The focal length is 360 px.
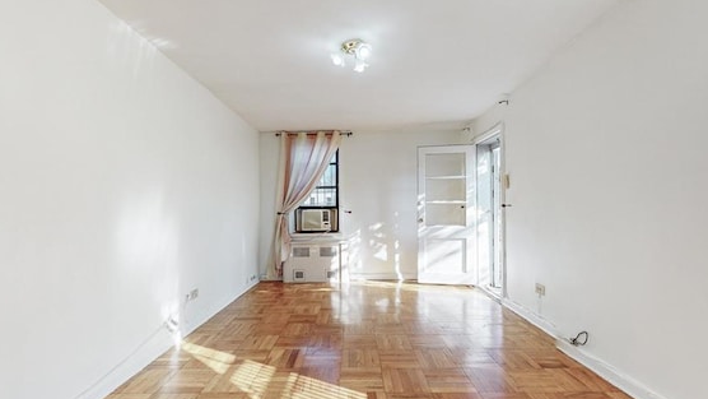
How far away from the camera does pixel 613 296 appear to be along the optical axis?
2155mm

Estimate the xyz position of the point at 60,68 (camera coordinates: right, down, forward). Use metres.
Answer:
(-1.44, -0.64, 1.75)

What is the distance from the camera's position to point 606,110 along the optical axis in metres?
2.23

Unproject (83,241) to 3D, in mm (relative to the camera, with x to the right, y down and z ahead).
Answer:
(-1422, 222, 1864)

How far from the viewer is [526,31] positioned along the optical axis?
2.41m

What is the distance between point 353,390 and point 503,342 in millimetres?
1395

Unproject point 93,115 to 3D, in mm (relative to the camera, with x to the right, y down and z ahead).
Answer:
(-1435, -462, 1969)

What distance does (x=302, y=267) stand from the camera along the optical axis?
5191mm

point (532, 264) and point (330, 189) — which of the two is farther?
point (330, 189)

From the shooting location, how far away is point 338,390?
2.03 metres

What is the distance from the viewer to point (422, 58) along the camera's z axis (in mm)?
2806

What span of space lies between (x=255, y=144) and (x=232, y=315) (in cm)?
266

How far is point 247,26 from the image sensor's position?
2287mm

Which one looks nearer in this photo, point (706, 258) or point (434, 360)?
point (706, 258)

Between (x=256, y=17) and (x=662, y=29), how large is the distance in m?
2.18

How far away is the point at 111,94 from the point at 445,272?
425 centimetres

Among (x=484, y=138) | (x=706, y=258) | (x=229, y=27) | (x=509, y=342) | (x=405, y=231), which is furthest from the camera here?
(x=405, y=231)

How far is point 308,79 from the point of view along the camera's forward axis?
325 centimetres

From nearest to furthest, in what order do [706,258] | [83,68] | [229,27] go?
1. [706,258]
2. [83,68]
3. [229,27]

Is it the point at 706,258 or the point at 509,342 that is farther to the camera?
the point at 509,342

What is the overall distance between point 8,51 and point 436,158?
14.7ft

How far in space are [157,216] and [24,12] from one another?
139 centimetres

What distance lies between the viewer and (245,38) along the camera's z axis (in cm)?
245
